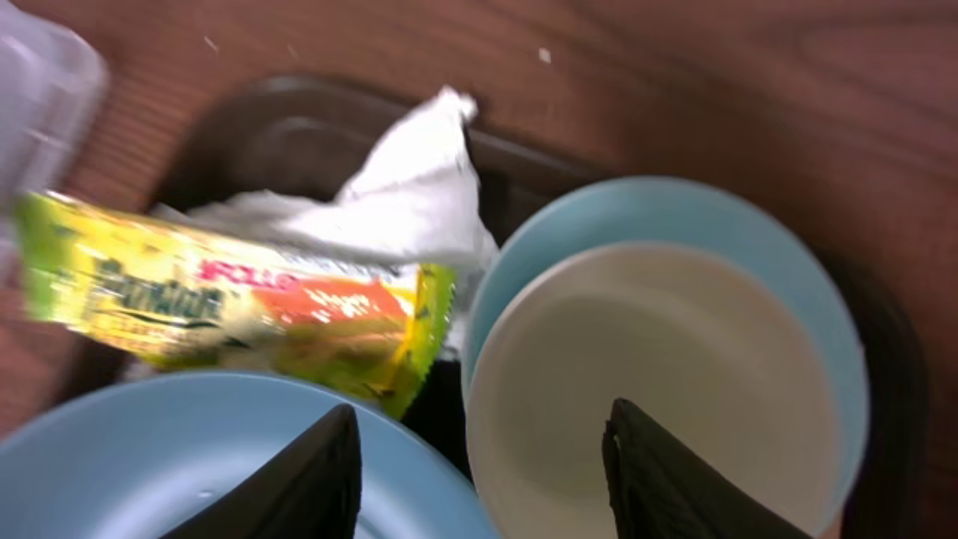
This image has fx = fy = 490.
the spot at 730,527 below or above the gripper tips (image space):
Below
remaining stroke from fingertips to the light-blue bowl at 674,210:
3 in
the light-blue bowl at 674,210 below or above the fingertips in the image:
Above
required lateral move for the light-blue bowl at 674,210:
Right
